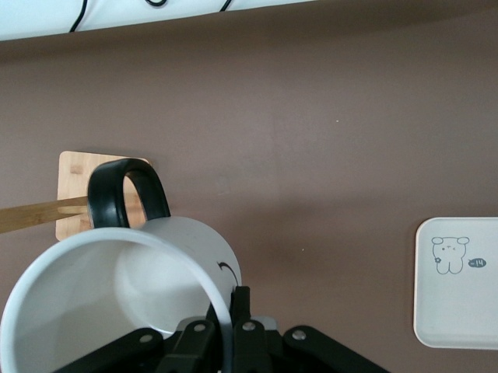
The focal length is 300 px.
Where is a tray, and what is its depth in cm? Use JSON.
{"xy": [455, 315], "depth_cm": 49.8}
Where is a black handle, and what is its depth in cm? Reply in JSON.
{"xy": [106, 194], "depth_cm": 13.1}
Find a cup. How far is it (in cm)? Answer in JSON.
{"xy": [113, 280], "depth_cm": 18.1}
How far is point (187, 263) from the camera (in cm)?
12.4
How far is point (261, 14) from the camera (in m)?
0.489
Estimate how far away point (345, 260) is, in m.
0.505
